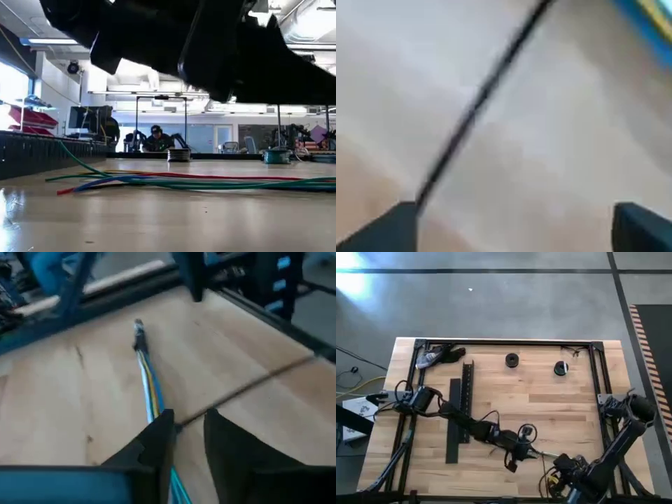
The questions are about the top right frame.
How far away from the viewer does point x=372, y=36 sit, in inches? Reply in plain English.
Point x=372, y=36 is at a depth of 7.9 in.

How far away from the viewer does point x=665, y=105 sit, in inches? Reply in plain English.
Point x=665, y=105 is at a depth of 7.3 in.

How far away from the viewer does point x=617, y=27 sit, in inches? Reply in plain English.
Point x=617, y=27 is at a depth of 7.4 in.

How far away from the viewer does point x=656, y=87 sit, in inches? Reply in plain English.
Point x=656, y=87 is at a depth of 7.3 in.

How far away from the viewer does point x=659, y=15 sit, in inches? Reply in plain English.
Point x=659, y=15 is at a depth of 7.3 in.

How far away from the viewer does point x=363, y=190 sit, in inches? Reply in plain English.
Point x=363, y=190 is at a depth of 7.9 in.

